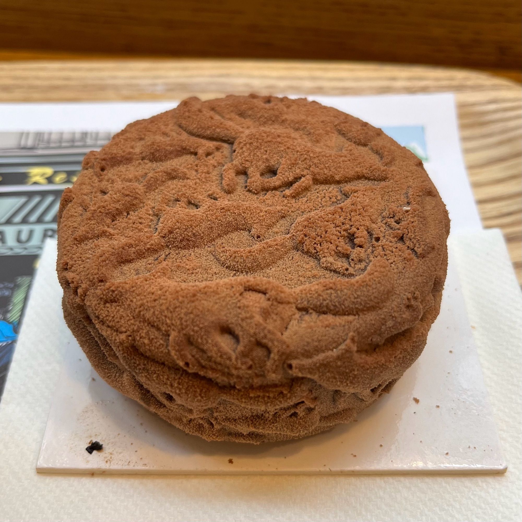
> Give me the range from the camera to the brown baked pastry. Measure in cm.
17.4
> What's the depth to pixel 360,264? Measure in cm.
17.4
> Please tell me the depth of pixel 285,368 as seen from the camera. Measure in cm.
16.4
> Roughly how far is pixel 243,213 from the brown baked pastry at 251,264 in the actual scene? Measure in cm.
1.4
